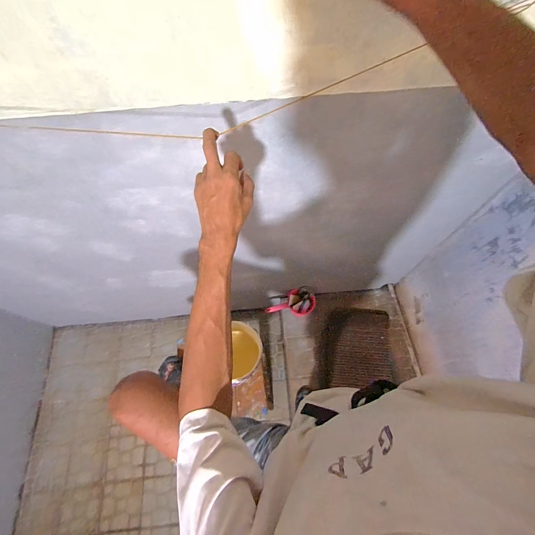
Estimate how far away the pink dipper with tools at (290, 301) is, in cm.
143.4
